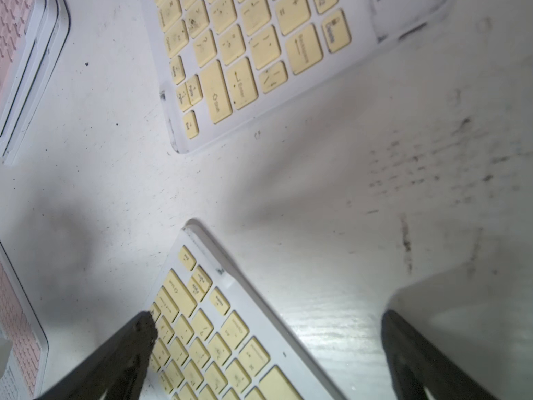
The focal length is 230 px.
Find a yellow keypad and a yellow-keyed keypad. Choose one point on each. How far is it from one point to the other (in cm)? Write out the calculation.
Yellow keypad: pixel (255, 13), depth: about 11.5 cm
Yellow-keyed keypad: pixel (230, 42), depth: about 12.3 cm
Difference in the image plane: about 1.6 cm
Depth difference = 12.3 - 11.5 = 0.8 cm
Straight-line distance = sqrt(difference in the image plane^2 + depth difference^2) = sqrt(1.6^2 + 0.8^2) = 1.8 cm
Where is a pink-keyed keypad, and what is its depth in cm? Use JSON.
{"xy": [8, 3], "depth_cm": 23.9}
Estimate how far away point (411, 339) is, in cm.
7.6
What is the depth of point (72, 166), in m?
0.230
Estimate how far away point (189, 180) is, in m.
0.150
